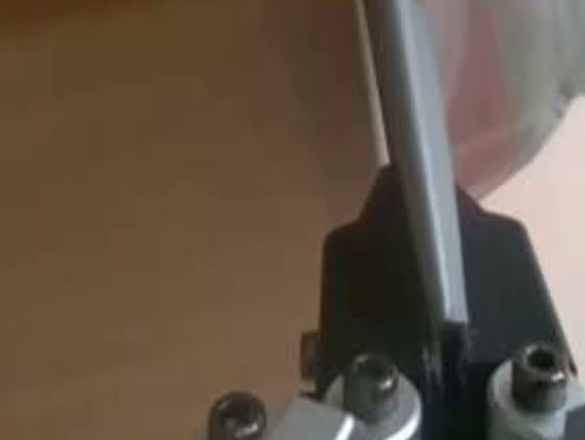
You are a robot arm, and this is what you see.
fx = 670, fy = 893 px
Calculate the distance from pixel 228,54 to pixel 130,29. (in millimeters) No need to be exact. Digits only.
17

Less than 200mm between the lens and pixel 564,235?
No

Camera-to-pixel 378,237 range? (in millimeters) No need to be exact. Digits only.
123

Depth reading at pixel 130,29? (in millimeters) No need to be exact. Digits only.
111

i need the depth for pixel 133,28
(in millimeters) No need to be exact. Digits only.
111

